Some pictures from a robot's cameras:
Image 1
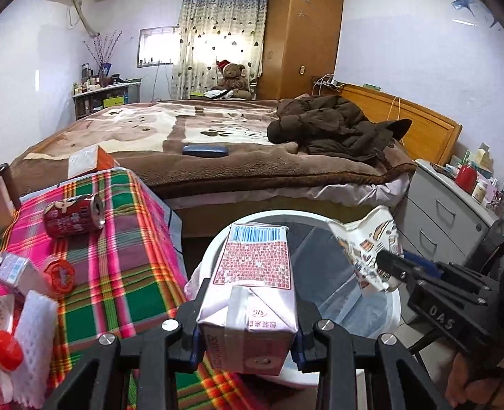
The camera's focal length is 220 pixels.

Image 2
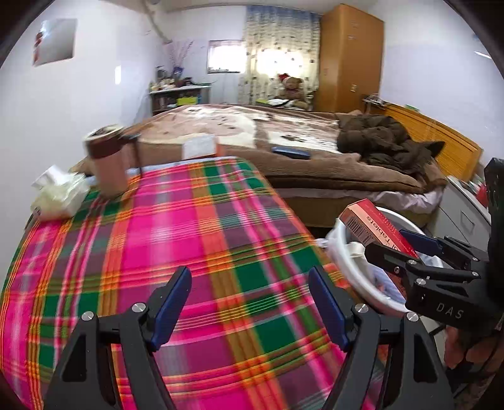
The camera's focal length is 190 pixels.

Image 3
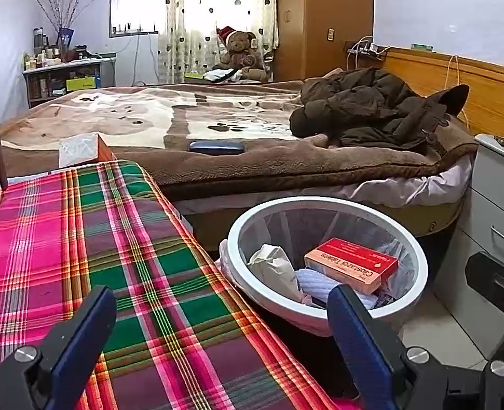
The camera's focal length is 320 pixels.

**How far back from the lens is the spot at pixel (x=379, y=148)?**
85.5 centimetres

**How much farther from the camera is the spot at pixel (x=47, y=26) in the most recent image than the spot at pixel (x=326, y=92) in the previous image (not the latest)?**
28.8 centimetres

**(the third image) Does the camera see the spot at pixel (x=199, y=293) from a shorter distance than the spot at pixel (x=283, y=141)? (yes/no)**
yes

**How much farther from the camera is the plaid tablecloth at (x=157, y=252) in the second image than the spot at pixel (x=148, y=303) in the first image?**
6.0 centimetres

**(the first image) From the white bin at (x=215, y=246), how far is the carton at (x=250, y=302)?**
16.8 centimetres

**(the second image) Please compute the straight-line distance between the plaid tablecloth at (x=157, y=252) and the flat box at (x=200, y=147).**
33.2 centimetres

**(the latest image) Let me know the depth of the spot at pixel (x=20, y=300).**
24.1 centimetres

